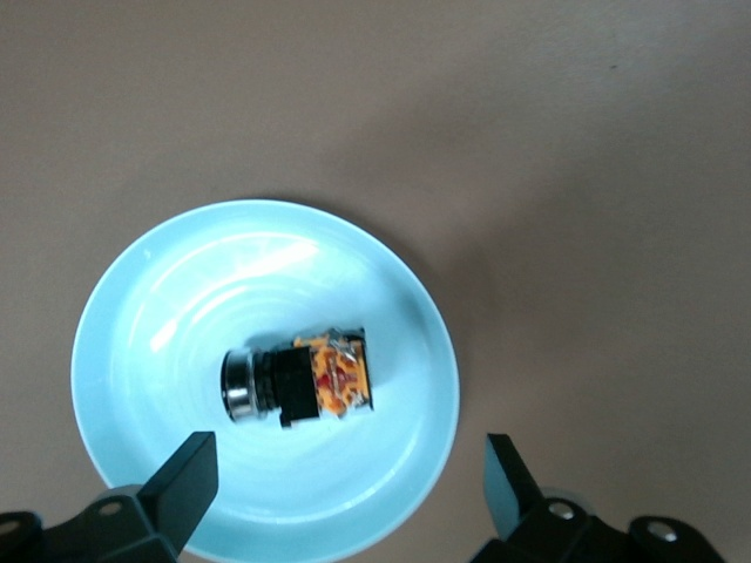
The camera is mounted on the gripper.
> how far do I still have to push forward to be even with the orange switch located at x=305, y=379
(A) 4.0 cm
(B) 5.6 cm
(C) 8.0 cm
(A) 4.0 cm
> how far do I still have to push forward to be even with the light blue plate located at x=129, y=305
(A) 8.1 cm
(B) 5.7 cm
(B) 5.7 cm
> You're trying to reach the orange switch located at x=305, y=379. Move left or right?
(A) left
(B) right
(A) left
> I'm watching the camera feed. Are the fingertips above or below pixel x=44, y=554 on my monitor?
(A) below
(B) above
(B) above
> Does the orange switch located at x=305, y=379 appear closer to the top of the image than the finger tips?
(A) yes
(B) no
(A) yes
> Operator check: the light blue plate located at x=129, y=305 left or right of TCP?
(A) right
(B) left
(B) left
